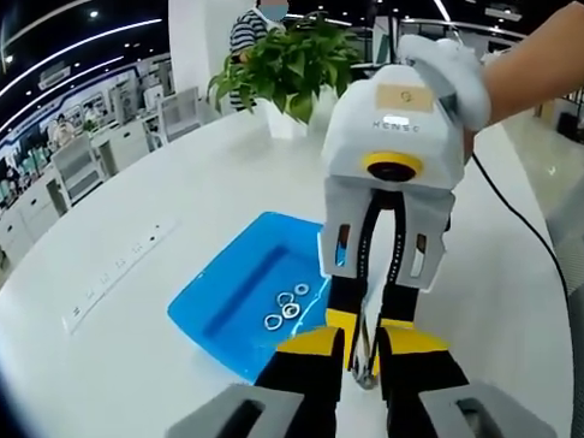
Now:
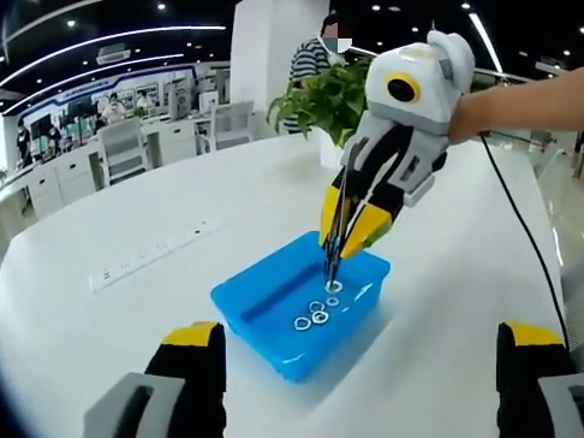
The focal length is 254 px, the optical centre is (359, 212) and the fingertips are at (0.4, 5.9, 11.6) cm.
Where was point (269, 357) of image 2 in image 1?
[242, 371]
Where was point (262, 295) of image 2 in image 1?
[225, 297]
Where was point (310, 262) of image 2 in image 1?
[271, 247]
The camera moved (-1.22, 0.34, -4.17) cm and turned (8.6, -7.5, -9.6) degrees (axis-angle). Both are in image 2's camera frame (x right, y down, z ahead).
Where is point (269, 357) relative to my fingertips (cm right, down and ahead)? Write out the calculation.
In image 1: (242, 371)
Lens distortion: too large to triangulate
Depth ≈ 17.1 cm
Right of the camera ≈ -7.2 cm
Down from the camera ≈ 11.7 cm
From the fingertips = (right, down, depth) - fingertips = (-7.2, 11.7, 17.1) - (0.4, 5.9, 11.6) = (-7.6, 5.8, 5.5) cm
Between the fingers? no
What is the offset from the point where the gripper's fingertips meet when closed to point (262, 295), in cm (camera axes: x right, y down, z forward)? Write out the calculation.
In image 1: (225, 297)
Lens distortion: too large to triangulate
Depth ≈ 27.7 cm
Right of the camera ≈ -11.6 cm
Down from the camera ≈ 9.9 cm
From the fingertips = (right, down, depth) - fingertips = (-11.6, 9.9, 27.7) - (0.4, 5.9, 11.6) = (-12.0, 4.0, 16.1) cm
Between the fingers? no
